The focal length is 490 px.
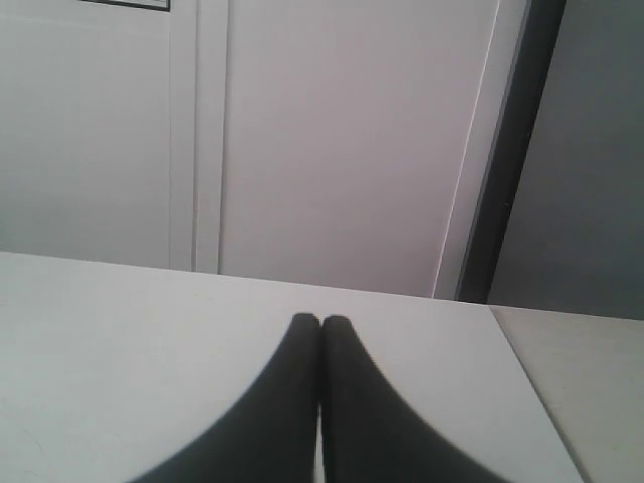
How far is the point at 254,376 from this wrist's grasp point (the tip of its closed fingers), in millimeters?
477

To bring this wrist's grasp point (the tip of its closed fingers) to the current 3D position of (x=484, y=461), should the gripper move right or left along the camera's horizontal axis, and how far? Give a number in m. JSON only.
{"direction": "right", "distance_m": 0.161}

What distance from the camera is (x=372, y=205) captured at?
4.008ft

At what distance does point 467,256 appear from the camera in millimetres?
1208

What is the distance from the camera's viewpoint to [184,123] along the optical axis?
1.162 m

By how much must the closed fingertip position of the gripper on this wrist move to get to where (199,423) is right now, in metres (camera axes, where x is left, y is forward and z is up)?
(0.120, 0.377, -0.170)

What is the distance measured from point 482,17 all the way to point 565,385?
772 mm

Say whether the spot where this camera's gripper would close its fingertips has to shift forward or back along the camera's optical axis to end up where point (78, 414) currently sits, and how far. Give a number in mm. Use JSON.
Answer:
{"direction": "forward", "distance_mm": 373}

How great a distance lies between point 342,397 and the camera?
0.081 metres

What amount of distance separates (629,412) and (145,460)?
534 mm

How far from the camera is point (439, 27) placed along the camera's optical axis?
1.070 metres

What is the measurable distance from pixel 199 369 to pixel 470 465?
1.797 ft

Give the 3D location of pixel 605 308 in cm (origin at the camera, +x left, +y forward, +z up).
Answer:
(-63.1, 111.0, -19.5)

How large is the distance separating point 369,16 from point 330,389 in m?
1.092

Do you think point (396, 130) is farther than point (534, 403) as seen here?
Yes

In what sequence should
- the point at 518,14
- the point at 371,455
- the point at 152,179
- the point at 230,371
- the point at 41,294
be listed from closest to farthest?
1. the point at 371,455
2. the point at 230,371
3. the point at 41,294
4. the point at 518,14
5. the point at 152,179

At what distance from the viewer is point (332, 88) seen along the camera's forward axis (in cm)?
112.3

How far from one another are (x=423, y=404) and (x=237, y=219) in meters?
0.790

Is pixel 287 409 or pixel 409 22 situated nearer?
pixel 287 409

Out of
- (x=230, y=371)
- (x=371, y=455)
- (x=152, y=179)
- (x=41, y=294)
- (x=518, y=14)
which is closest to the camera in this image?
(x=371, y=455)

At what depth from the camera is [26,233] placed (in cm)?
125.9

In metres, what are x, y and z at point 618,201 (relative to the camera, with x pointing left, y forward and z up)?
(-0.615, 1.034, 0.039)

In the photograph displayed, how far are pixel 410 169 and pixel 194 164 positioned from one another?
1.696ft

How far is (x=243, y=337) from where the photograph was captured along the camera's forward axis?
2.081 ft

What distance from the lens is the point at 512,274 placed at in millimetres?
1145

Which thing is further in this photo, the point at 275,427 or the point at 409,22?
the point at 409,22

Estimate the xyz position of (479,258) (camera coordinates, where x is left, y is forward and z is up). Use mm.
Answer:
(-378, 1183, -90)
